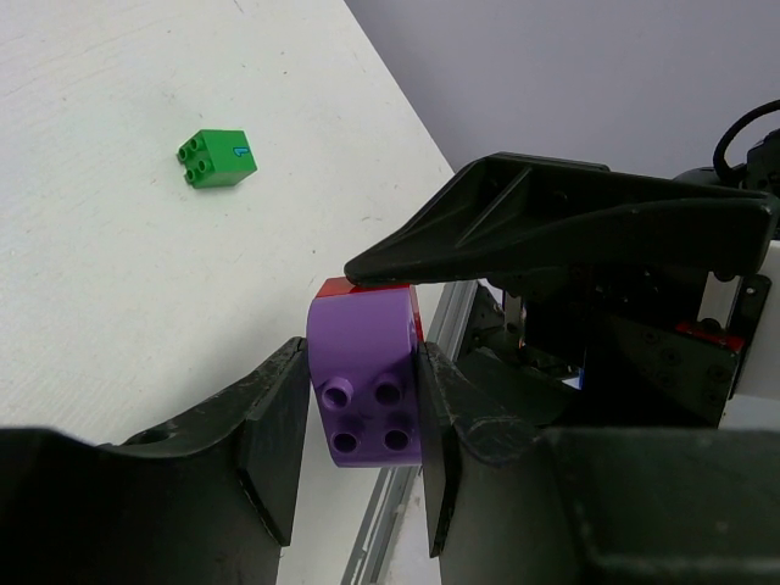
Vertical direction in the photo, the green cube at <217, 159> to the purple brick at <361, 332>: down.
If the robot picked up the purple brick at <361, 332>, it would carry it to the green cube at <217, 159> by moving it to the left in the frame.
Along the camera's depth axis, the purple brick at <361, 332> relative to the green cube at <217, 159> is closer.
